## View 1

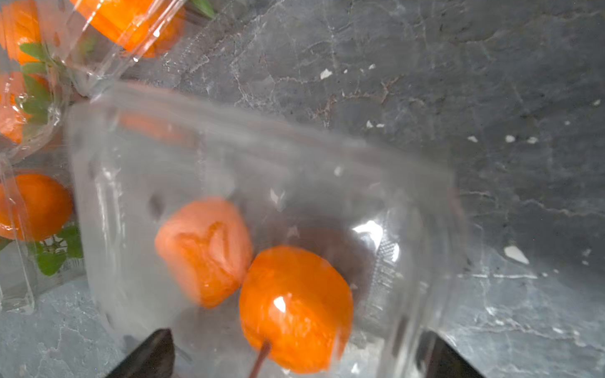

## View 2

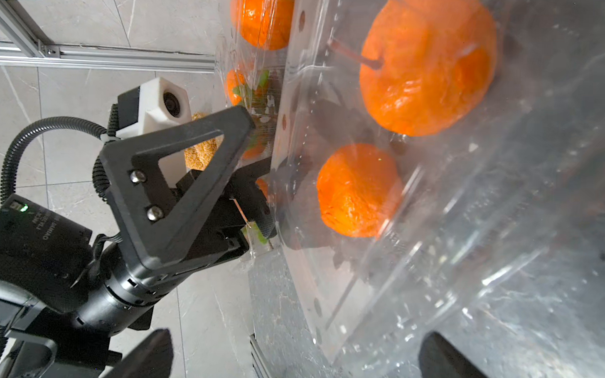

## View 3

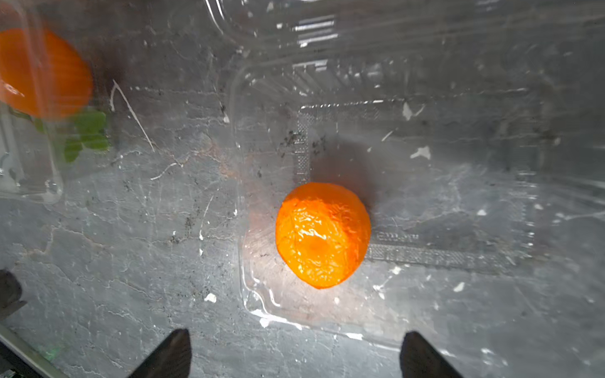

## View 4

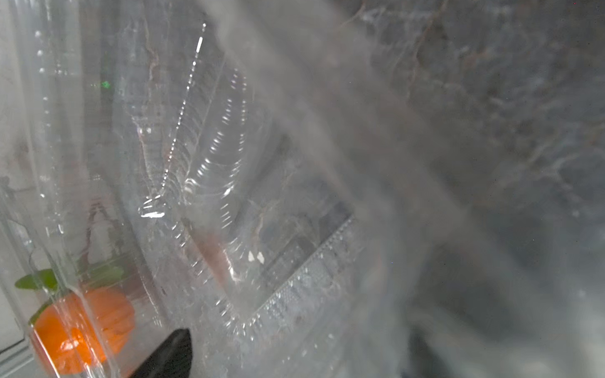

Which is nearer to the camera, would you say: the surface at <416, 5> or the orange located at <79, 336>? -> surface at <416, 5>
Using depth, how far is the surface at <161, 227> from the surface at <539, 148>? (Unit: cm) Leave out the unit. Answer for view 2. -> 16.4
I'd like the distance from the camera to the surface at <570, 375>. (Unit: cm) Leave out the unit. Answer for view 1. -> 11.7
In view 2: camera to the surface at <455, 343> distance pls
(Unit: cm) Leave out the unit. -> 15.7
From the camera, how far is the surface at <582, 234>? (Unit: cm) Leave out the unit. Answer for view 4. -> 6.6
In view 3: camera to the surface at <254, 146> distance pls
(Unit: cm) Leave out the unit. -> 20.3
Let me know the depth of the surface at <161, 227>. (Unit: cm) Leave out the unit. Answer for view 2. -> 13.1
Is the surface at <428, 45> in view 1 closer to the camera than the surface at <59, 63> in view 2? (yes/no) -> Yes.
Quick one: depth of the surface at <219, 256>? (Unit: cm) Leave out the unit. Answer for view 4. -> 15.9
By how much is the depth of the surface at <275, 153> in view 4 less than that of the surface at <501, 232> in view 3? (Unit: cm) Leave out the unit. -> 5.1
